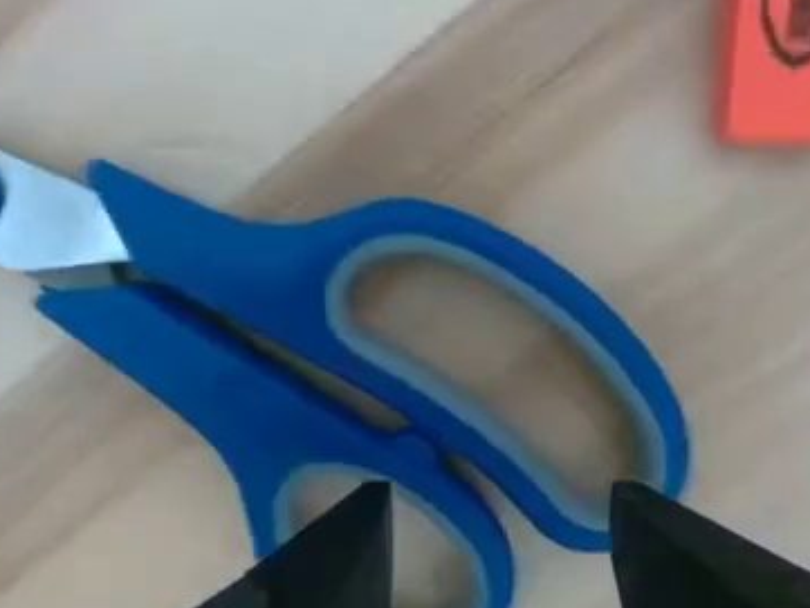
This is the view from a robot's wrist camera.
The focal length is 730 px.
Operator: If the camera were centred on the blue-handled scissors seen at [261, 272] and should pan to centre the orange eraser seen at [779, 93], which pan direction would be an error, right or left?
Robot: left
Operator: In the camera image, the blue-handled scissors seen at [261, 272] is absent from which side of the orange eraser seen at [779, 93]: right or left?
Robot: right
